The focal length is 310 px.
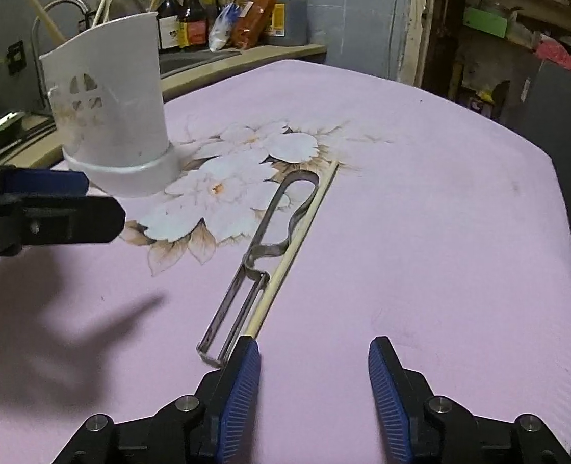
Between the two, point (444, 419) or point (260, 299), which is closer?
point (444, 419)

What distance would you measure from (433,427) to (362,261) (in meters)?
0.10

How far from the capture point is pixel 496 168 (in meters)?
0.24

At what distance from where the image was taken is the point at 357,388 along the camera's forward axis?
0.11m

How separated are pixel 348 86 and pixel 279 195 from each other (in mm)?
263

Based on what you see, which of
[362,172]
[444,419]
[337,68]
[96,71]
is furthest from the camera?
[337,68]

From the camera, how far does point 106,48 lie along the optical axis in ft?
0.49

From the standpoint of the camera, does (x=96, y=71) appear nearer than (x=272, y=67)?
Yes

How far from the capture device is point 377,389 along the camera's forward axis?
0.10 meters

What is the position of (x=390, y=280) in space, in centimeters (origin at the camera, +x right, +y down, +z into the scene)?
(5.3, 2.4, 15.2)

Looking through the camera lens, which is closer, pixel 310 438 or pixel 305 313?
pixel 310 438

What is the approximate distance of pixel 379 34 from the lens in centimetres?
64.9

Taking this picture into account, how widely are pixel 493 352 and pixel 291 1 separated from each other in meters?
0.82

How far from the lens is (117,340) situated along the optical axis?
0.13 meters

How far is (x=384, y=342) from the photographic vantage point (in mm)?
109

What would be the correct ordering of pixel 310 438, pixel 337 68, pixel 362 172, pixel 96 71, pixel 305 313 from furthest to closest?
pixel 337 68, pixel 362 172, pixel 96 71, pixel 305 313, pixel 310 438

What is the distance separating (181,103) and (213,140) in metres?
0.15

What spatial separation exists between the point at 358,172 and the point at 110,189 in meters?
0.19

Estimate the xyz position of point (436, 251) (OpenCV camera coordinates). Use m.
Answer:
(0.086, 0.010, 0.166)

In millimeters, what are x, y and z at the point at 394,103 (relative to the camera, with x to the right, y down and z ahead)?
(130, -162, 348)

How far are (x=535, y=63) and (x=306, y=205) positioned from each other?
44.50 inches

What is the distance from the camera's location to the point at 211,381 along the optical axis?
8.6 centimetres

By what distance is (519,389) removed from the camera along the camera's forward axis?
9.8 centimetres
